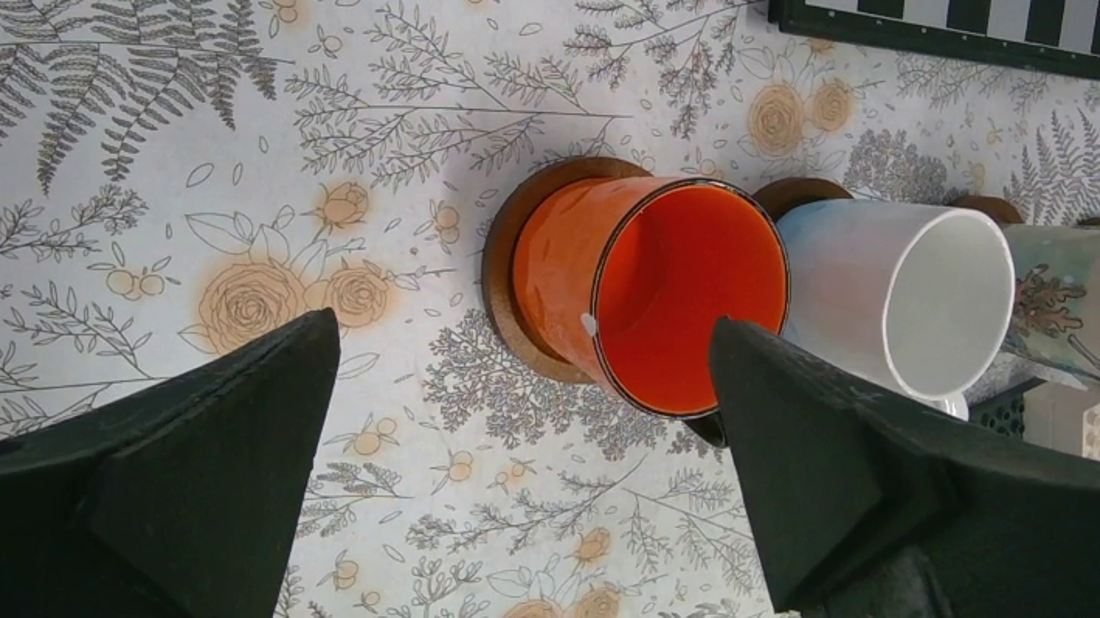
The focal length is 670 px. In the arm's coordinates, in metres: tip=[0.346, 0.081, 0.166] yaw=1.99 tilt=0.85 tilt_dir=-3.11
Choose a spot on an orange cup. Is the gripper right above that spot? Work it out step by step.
Orange cup: pixel (649, 253)
Going straight down, the gripper lands at: (390, 262)
Gap right in the image ≈ 0.121 m
Gap up in the image ≈ 0.001 m
Image right, in the arm's axes = (cos(yaw), sin(yaw)) = (cos(1.99), sin(1.99)) = (-0.407, 0.913)
Image up, in the arm's axes = (-sin(yaw), cos(yaw)) = (-0.913, -0.407)
Move = gap right × image right + gap up × image up = 0.121 × (-0.407, 0.913) + 0.001 × (-0.913, -0.407) = (-0.050, 0.110) m
New position = tip + move = (0.346, 0.081) + (-0.050, 0.110) = (0.296, 0.191) m
Distance to move = √((-0.050)² + 0.110²) = 0.121 m
Lined up (within 0.02 m)? 0.121 ≥ 0.02, so no
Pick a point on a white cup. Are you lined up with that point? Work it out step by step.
White cup: pixel (872, 288)
Going straight down, the gripper lands at: (390, 262)
Gap right in the image ≈ 0.186 m
Gap up in the image ≈ -0.010 m
Image right, in the arm's axes = (cos(yaw), sin(yaw)) = (cos(1.99), sin(1.99)) = (-0.407, 0.913)
Image up, in the arm's axes = (-sin(yaw), cos(yaw)) = (-0.913, -0.407)
Move = gap right × image right + gap up × image up = 0.186 × (-0.407, 0.913) + (-0.010) × (-0.913, -0.407) = (-0.067, 0.174) m
New position = tip + move = (0.346, 0.081) + (-0.067, 0.174) = (0.279, 0.255) m
Distance to move = √((-0.067)² + 0.174²) = 0.186 m
Lined up (within 0.02 m)? 0.186 ≥ 0.02, so no
